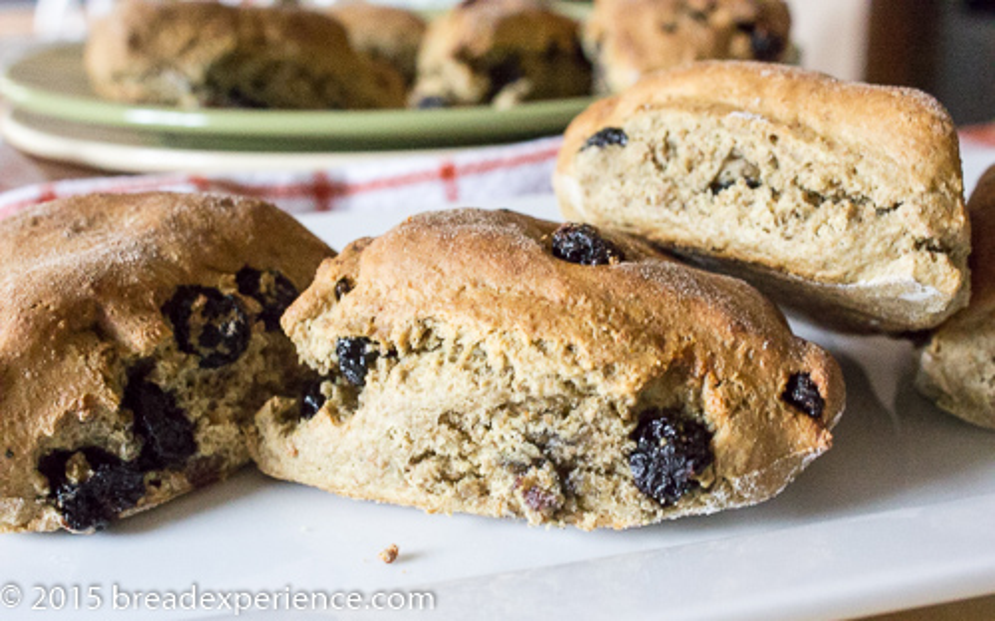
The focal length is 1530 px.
Q1. Please tell me how long the sourdough einkorn scone @ 544,377 is. Round it. Don't use digits.
A1. eight centimetres

Q2. I want to know how far the sourdough einkorn scone @ 544,377 is from the dark dried fruit in scone @ 90,486. Round it. Don't use digits.
A2. seven centimetres

Q3. I want to know how far the dark dried fruit in scone @ 90,486 is from the camera. Round it. Don't use digits.
A3. twenty-four centimetres

Q4. Camera distance of the sourdough einkorn scone @ 544,377? Round it. Don't use digits.
A4. twenty-three centimetres

